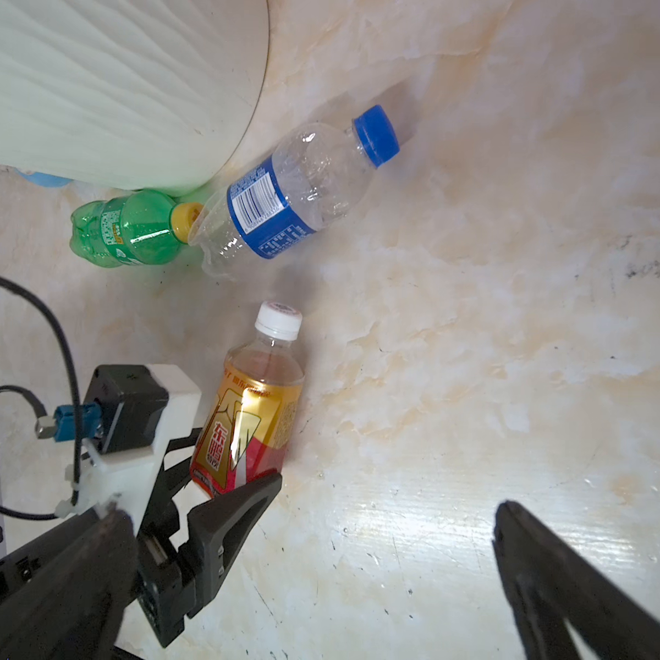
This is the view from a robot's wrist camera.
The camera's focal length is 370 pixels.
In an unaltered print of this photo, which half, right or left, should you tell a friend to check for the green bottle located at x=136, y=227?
Left.
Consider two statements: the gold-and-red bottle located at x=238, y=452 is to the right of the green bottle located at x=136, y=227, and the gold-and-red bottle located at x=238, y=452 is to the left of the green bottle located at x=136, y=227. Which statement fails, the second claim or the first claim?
The second claim.
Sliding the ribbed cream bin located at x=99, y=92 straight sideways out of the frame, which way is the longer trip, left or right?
Right.
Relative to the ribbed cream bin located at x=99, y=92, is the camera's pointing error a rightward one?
Yes.
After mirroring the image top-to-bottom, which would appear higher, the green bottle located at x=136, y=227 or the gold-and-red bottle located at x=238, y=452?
The gold-and-red bottle.
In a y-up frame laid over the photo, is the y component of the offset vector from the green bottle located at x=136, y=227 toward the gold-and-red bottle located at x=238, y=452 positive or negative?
Negative.
